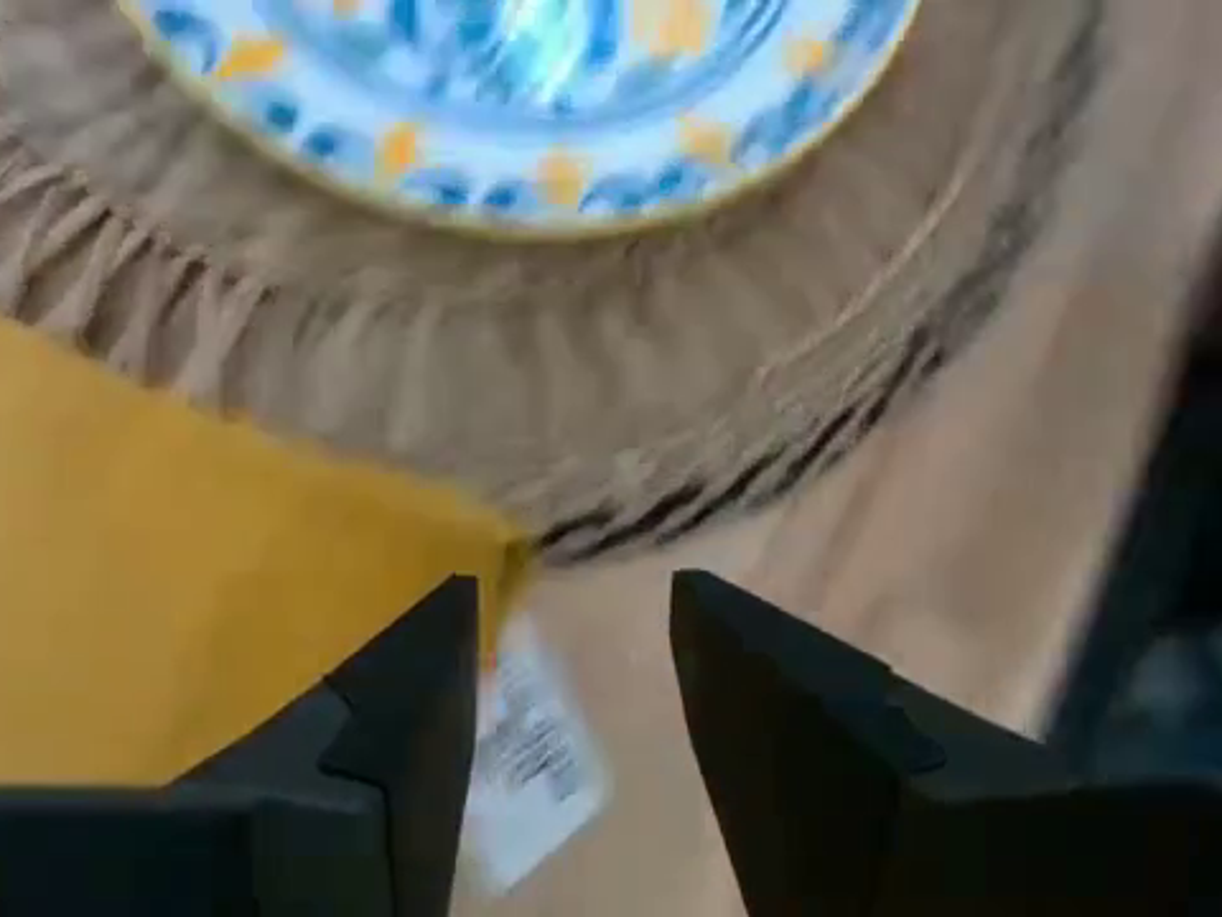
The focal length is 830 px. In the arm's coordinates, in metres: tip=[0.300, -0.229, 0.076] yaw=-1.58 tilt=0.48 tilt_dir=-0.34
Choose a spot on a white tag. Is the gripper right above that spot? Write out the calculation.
White tag: at (538, 785)
Where the gripper would land: (493, 586)
Offset right in the picture: about 0.010 m
Offset up in the picture: about -0.044 m
Picture right, in the arm's axes = (cos(yaw), sin(yaw)) = (cos(-1.58), sin(-1.58)) = (-0.009, -1.000)
Picture up, in the arm's axes = (-sin(yaw), cos(yaw)) = (1.000, -0.009)
Move = offset right * picture right + offset up * picture up = 0.010 * (-0.009, -1.000) + (-0.044) * (1.000, -0.009) = (-0.044, -0.010) m
Target = tip + move = (0.300, -0.229) + (-0.044, -0.010) = (0.256, -0.239) m
Distance to move = sqrt((-0.044)^2 + (-0.010)^2) = 0.045 m
Lined up (within 0.02 m)? 0.045 >= 0.02, so no
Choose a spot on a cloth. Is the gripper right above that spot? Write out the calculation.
Cloth: at (29, 574)
Where the gripper would land: (493, 586)
Offset right in the picture: about -0.093 m
Offset up in the picture: about 0.004 m
Picture right, in the arm's axes = (cos(yaw), sin(yaw)) = (cos(-1.58), sin(-1.58)) = (-0.009, -1.000)
Picture up, in the arm's axes = (-sin(yaw), cos(yaw)) = (1.000, -0.009)
Move = offset right * picture right + offset up * picture up = -0.093 * (-0.009, -1.000) + 0.004 * (1.000, -0.009) = (0.005, 0.093) m
Target = tip + move = (0.300, -0.229) + (0.005, 0.093) = (0.305, -0.136) m
Distance to move = sqrt(0.005^2 + 0.093^2) = 0.093 m
Lined up (within 0.02 m)? 0.093 >= 0.02, so no
